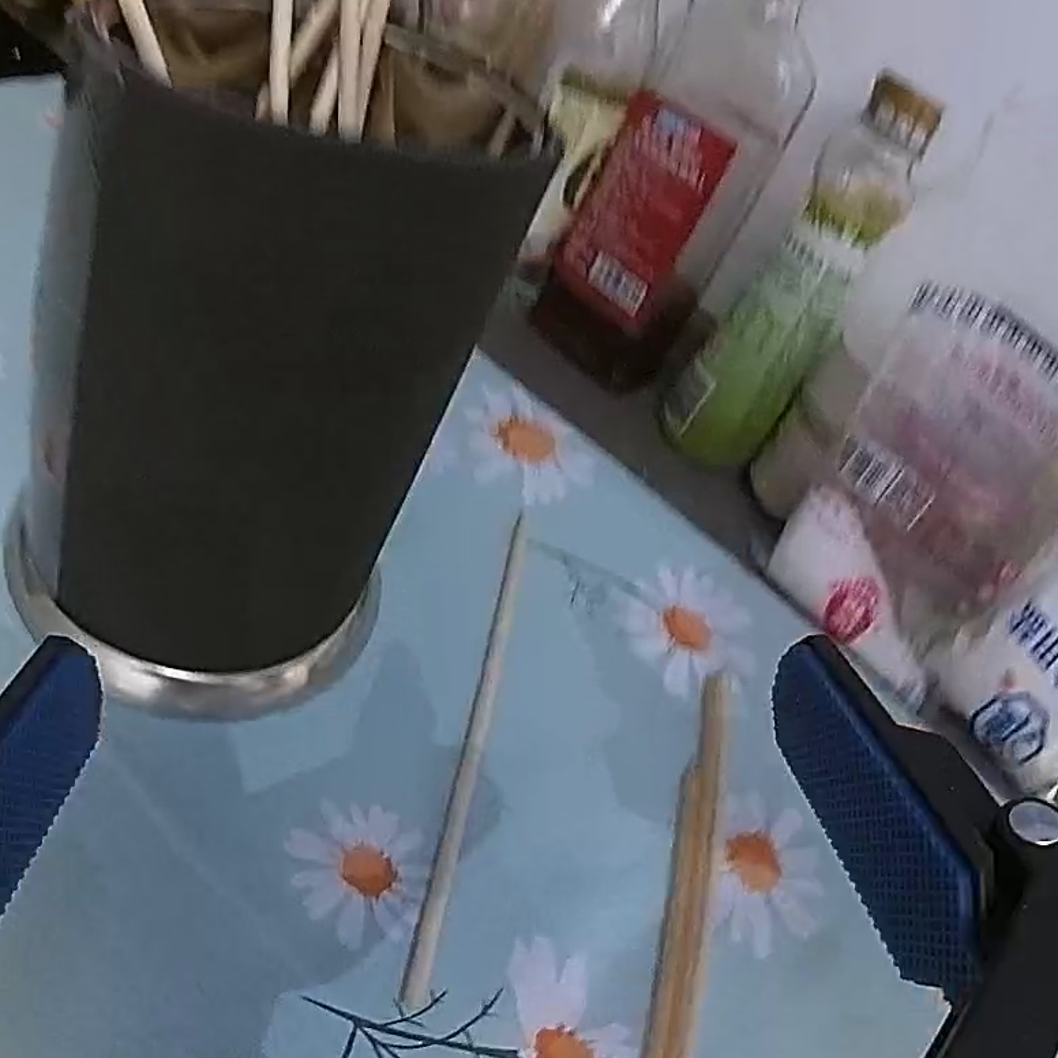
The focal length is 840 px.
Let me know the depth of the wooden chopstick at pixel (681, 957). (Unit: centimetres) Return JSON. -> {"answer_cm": 19.6}
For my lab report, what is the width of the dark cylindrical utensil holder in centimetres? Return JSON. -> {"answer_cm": 9.2}
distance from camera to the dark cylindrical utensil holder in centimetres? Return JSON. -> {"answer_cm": 14.5}
